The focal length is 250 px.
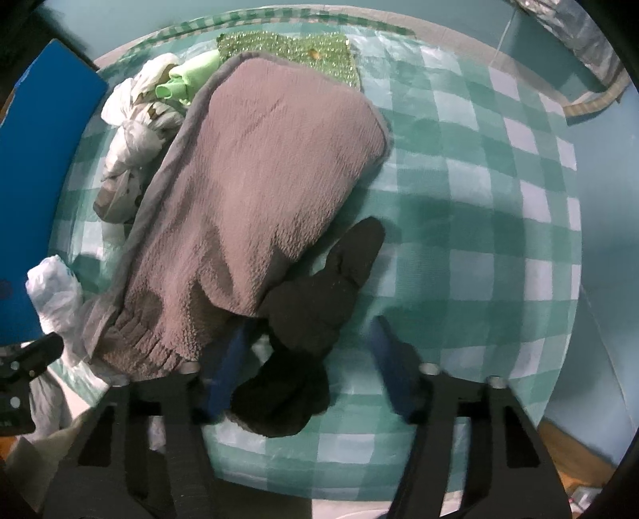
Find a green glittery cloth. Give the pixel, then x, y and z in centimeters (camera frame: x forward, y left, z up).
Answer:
[288,52], at (12.9, 1.5, 14.6)

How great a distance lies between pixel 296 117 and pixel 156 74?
124mm

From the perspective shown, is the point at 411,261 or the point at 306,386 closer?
the point at 306,386

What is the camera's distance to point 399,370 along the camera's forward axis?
0.077 metres

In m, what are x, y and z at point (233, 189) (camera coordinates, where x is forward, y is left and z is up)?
(0.104, 0.034, 0.031)

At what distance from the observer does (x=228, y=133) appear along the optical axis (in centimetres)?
10.9

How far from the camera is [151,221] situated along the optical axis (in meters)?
0.101

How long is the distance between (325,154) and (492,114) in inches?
6.17

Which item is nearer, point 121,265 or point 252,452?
point 121,265

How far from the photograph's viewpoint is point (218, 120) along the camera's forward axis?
4.32 inches

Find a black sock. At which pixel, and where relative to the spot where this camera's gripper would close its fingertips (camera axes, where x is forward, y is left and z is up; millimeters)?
[312,311], offset (-27, 0, 14)

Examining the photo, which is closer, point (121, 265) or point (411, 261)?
point (121, 265)

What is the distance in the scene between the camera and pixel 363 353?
12.9cm

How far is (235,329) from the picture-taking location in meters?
0.097

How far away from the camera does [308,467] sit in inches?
4.92

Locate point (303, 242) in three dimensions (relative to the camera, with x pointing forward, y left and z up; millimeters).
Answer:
(106, 2, 7)

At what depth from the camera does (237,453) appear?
129 millimetres

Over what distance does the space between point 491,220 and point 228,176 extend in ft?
0.519

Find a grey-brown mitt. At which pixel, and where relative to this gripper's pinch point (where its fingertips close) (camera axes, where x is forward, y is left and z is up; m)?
(260,192), offset (-0.027, 0.022, 0.065)

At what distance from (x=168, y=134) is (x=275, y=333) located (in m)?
0.146
